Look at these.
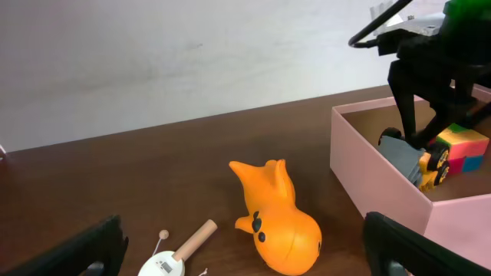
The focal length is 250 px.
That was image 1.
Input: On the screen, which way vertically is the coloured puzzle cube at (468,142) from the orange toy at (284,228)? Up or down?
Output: Up
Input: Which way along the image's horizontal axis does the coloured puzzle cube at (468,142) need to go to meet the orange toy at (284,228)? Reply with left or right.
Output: Left
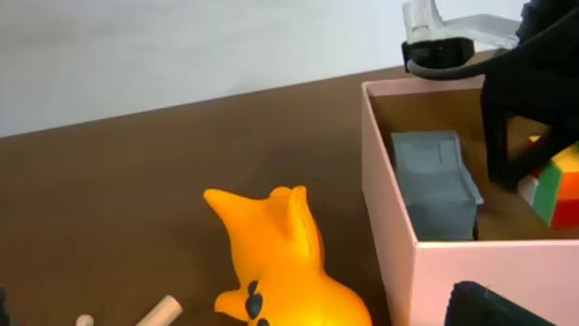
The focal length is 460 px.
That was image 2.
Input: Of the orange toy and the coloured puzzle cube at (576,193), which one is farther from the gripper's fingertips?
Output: The coloured puzzle cube
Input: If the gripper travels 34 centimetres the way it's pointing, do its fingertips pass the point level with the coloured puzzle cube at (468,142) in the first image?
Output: Yep
